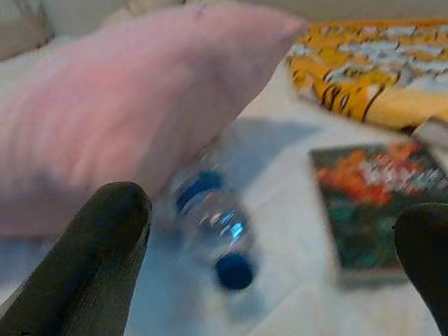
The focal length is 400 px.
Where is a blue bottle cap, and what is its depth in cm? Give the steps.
Position in the image: (207, 180)
Opposite edges: (177, 199), (220, 175)
Size in the image = √((220 − 177)² + (199 − 175)²) = 49 px
Actual size ≈ 4.3 cm
Distance = focal length × actual size / size in the image = 400 × 4.3 / 49 = 35.1 cm
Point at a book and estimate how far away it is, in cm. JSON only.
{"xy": [368, 183], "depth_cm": 40.3}
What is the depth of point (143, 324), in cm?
30.0
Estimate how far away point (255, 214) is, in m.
0.384
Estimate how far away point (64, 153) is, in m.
0.229
